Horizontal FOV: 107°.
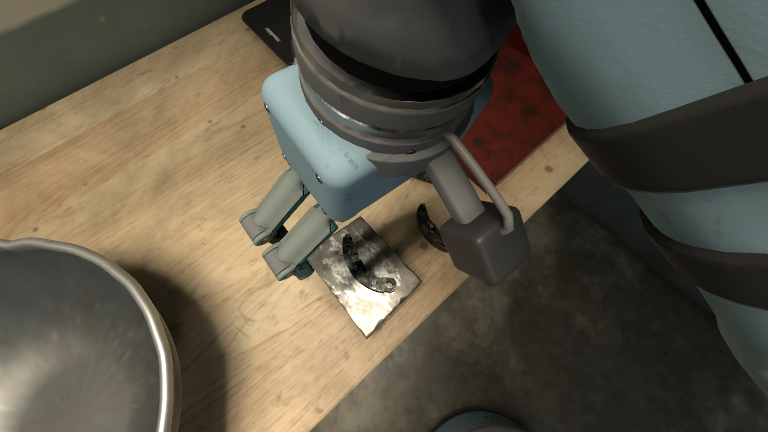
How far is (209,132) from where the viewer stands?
460 mm

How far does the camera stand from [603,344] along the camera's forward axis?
118.1 centimetres

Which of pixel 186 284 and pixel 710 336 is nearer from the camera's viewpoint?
pixel 186 284

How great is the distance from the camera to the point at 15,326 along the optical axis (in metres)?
0.328

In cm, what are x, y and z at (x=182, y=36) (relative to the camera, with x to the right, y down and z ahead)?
(-37.3, -33.3, 53.7)

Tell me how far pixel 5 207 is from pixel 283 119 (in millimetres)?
593

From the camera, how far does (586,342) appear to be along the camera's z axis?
3.882 feet

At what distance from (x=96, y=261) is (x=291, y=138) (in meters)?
0.295

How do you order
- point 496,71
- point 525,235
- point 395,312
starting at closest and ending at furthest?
point 525,235, point 395,312, point 496,71

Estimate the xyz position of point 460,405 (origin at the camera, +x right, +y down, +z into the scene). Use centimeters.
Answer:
(29.1, 72.0, 110.2)

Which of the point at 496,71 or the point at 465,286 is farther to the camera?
the point at 465,286

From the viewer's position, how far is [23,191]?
0.422 m

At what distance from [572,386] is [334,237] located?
1275mm

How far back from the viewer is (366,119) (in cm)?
8.3

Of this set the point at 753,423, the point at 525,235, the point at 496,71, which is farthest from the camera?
the point at 753,423

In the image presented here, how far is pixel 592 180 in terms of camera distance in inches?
48.85

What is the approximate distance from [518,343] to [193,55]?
1370 millimetres

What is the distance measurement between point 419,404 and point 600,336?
792mm

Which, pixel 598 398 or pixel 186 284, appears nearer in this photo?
pixel 186 284

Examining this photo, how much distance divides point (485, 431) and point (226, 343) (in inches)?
34.30

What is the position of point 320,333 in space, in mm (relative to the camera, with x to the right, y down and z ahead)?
(-78, 144, 356)

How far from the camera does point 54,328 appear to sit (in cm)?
34.0

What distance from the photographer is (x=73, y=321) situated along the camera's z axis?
1.125 feet
